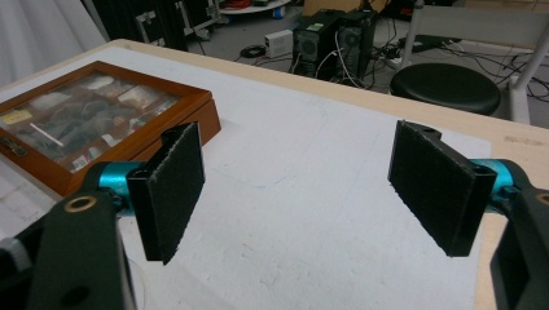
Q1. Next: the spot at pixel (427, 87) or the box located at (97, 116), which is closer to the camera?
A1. I'd say the box located at (97, 116).

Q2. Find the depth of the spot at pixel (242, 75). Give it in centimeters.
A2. 53.3 centimeters or so.

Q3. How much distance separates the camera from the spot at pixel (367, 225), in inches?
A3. Looks like 10.7 inches.

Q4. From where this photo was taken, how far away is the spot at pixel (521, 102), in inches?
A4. Approximately 55.2 inches.

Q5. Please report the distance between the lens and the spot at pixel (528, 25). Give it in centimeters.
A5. About 129.6 centimeters.

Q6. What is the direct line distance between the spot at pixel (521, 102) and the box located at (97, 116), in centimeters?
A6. Around 181.2 centimeters.

